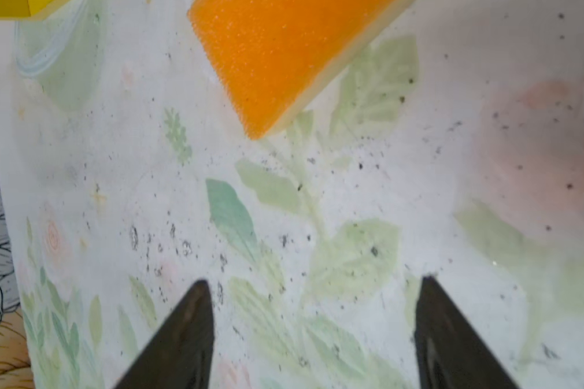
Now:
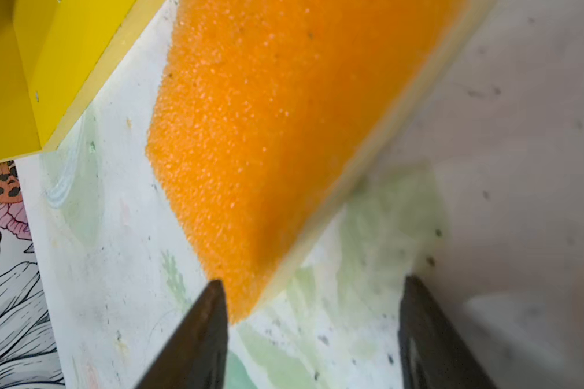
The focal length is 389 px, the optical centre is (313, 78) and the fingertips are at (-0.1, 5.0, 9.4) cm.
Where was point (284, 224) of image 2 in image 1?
[313, 63]
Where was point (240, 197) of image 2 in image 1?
[279, 47]
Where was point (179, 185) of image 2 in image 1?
[219, 40]
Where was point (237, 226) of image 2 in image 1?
[271, 68]
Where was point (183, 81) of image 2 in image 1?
out of view
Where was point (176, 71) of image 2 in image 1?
out of view
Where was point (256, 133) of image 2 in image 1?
[303, 1]
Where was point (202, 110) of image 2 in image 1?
out of view
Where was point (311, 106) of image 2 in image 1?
out of view
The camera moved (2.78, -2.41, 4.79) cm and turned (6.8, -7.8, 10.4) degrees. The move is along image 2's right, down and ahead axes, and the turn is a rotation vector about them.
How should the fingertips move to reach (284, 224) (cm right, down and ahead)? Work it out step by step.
Same point in image 1: (313, 63)
Lens distortion: small, but non-square pixels can throw off triangulation
Depth ≈ 9.9 cm
Right of the camera ≈ -0.7 cm
Down from the camera ≈ 3.5 cm
From the fingertips = (right, down, depth) − fingertips = (-0.7, 3.5, 9.9) − (-0.1, 5.0, 9.4) = (-0.6, -1.5, 0.5) cm
Between the fingers? maybe
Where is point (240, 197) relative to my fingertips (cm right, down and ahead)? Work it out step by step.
Same point in image 1: (279, 47)
Lens distortion: small, but non-square pixels can throw off triangulation
Depth ≈ 11.1 cm
Right of the camera ≈ -2.1 cm
Down from the camera ≈ 3.2 cm
From the fingertips = (right, down, depth) − fingertips = (-2.1, 3.2, 11.1) − (-0.1, 5.0, 9.4) = (-2.0, -1.8, 1.7) cm
Between the fingers? no
